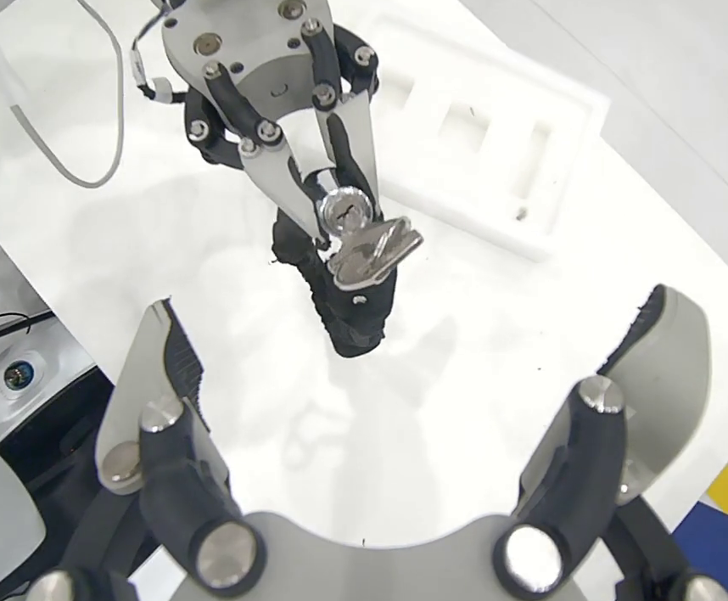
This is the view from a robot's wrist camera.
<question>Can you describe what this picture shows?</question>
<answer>Over a white table, a robot gripper at the top holds a shiny metal object with a round lock-like face, while the camera's own gripper reaches in from the bottom edge.</answer>
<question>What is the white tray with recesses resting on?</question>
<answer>It is resting on the white table.</answer>
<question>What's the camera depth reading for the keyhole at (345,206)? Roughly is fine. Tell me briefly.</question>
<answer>Around 16 cm.</answer>
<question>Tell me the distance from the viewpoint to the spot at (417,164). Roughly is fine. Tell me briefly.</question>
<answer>About 44 cm from the camera.</answer>
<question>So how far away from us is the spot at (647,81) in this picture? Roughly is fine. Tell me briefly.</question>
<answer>Around 112 cm.</answer>
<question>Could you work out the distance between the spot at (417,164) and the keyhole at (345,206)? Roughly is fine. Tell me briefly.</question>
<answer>About 31 cm apart.</answer>
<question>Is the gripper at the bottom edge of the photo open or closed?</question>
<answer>It is open.</answer>
